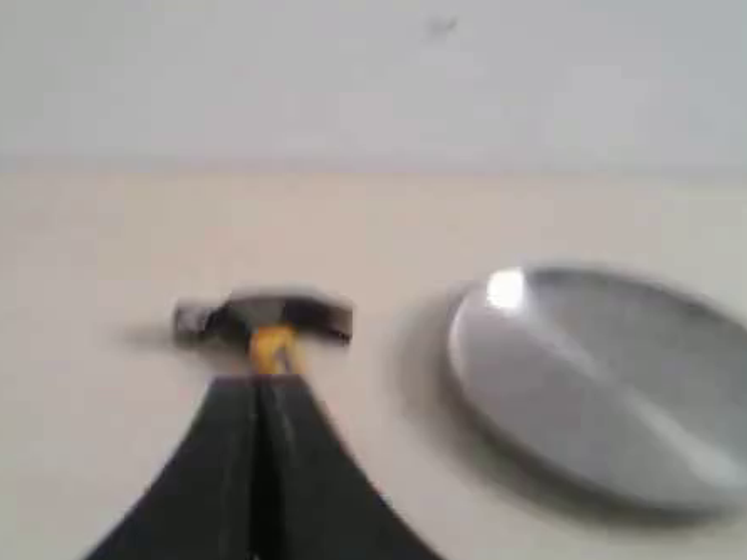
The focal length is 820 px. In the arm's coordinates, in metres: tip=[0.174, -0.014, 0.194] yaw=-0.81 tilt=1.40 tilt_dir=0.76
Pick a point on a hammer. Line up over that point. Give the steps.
Hammer: pixel (264, 322)
Going straight down, the gripper lands: below the picture
Offset right in the picture ≈ 0.007 m
Offset up in the picture ≈ 0.306 m
Picture right, in the arm's axes = (cos(yaw), sin(yaw)) = (cos(-0.81), sin(-0.81)) = (0.689, -0.724)
Picture up, in the arm's axes = (-sin(yaw), cos(yaw)) = (0.724, 0.689)
Move = offset right * picture right + offset up * picture up = 0.007 * (0.689, -0.724) + 0.306 * (0.724, 0.689) = (0.226, 0.206) m
Target = tip + move = (0.174, -0.014) + (0.226, 0.206) = (0.400, 0.192) m
Distance to move = sqrt(0.226^2 + 0.206^2) = 0.306 m
Lined up to begin with (within 0.02 m)? 0.306 >= 0.02, so no
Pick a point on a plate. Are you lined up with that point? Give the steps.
Plate: pixel (628, 383)
Going straight down, the gripper lands: below the picture
Offset right in the picture ≈ 0.219 m
Offset up in the picture ≈ 0.281 m
Picture right, in the arm's axes = (cos(yaw), sin(yaw)) = (cos(-0.81), sin(-0.81)) = (0.689, -0.724)
Picture up, in the arm's axes = (-sin(yaw), cos(yaw)) = (0.724, 0.689)
Move = offset right * picture right + offset up * picture up = 0.219 * (0.689, -0.724) + 0.281 * (0.724, 0.689) = (0.354, 0.035) m
Target = tip + move = (0.174, -0.014) + (0.354, 0.035) = (0.528, 0.021) m
Distance to move = sqrt(0.354^2 + 0.035^2) = 0.356 m
Lined up (within 0.02 m)? 0.356 >= 0.02, so no
